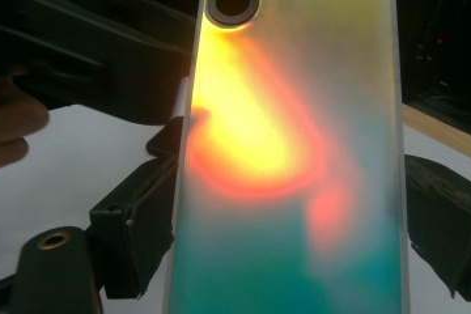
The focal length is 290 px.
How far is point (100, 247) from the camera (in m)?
0.063
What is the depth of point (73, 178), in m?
0.296
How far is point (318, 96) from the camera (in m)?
0.082
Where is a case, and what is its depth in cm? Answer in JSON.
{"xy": [283, 196], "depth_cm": 7.7}
